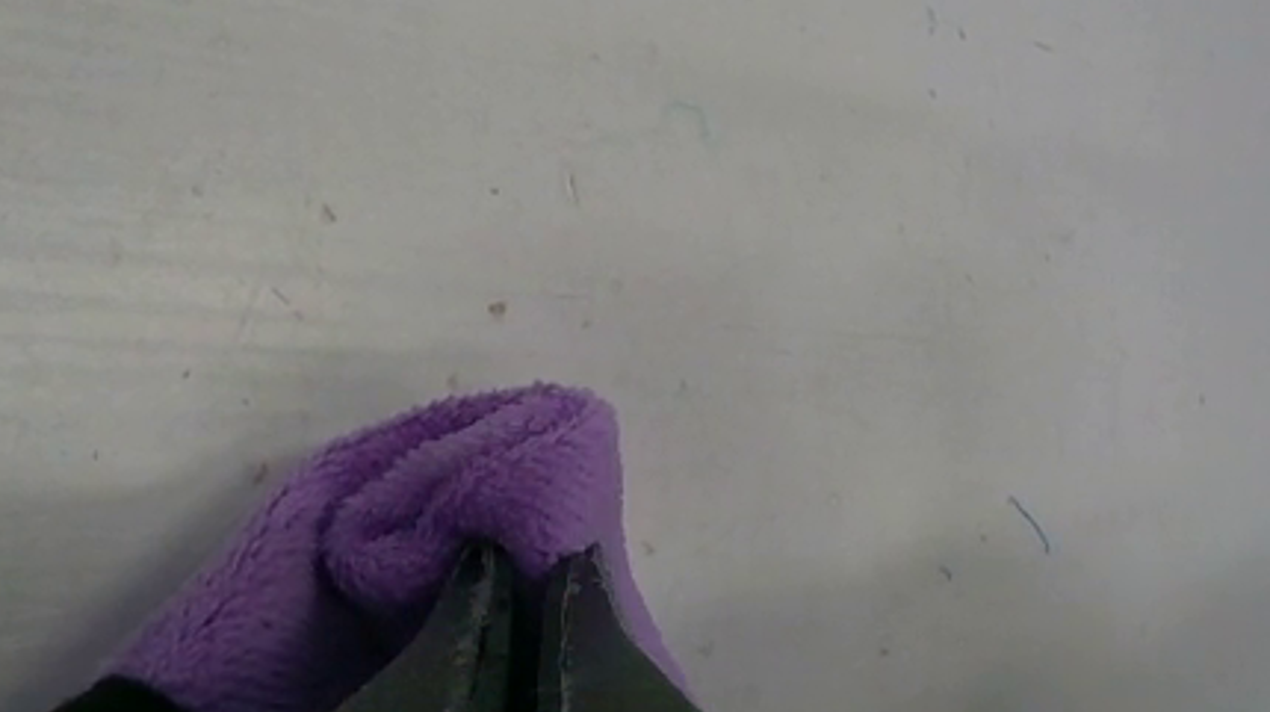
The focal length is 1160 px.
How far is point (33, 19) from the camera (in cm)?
14.5
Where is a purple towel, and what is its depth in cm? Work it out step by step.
Pixel: (326, 586)
Edge pixels: (144, 632), (622, 524)
Span in pixels = sqrt((622 - 144)^2 + (632 - 524)^2) = 490 px
True span: about 6.0 cm
Distance from the camera = focal length * true span / span in pixels = 1160 * 6.0 / 490 = 14.2 cm
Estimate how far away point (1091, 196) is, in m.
0.353
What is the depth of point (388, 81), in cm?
18.1
